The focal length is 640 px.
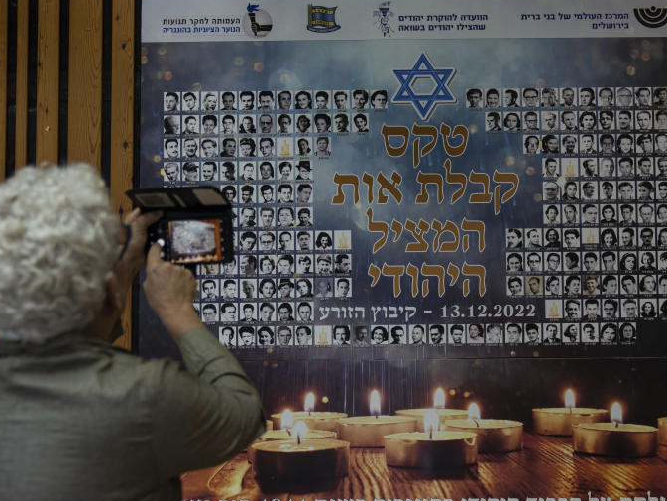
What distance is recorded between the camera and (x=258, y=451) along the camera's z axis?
2.47 m

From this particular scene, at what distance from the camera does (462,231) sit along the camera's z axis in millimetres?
2478

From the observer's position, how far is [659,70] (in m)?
2.48

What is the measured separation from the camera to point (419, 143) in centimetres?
251

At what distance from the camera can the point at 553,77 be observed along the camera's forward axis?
251 cm

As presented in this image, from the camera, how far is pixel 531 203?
97.5 inches

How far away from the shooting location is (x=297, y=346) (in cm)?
248

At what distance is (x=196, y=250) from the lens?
149 centimetres

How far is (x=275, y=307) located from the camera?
2.51 metres

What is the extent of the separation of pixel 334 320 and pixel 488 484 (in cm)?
87

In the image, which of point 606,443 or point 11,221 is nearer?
point 11,221

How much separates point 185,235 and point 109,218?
331 millimetres

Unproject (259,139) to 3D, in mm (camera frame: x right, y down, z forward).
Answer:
(-292, -438, 2567)

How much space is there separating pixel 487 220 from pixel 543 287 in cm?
34

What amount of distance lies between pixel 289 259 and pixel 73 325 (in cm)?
142

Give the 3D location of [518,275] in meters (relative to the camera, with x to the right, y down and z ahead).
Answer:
(0.73, 0.10, 2.45)

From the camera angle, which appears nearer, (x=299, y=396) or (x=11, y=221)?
(x=11, y=221)

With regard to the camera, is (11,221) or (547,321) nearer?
(11,221)

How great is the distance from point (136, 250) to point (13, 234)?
1.51ft

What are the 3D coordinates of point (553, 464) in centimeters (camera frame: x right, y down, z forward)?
(86, 83, 240)

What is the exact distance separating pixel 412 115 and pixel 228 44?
2.57ft
